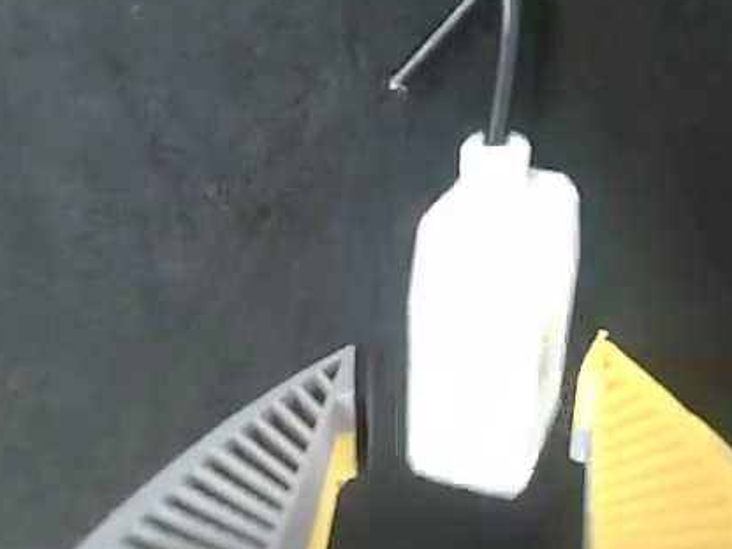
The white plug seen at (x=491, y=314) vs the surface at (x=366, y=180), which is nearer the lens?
I'd say the white plug seen at (x=491, y=314).
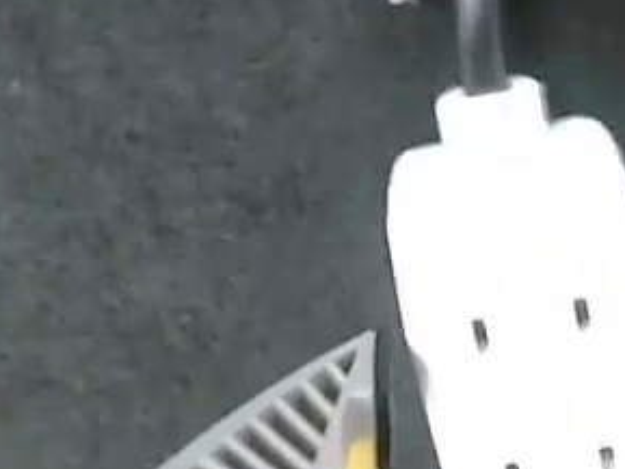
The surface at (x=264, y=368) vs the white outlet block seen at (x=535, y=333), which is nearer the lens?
I'd say the white outlet block seen at (x=535, y=333).
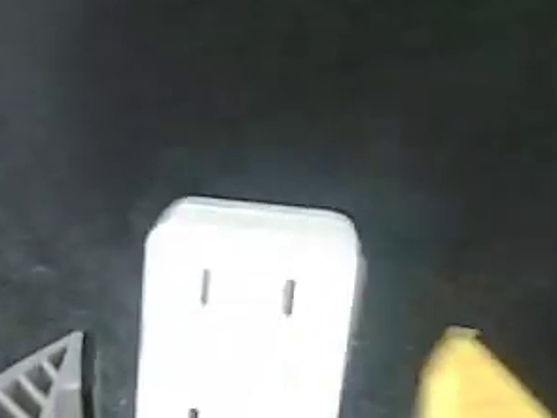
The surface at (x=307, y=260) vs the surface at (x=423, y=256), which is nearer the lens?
I'd say the surface at (x=307, y=260).
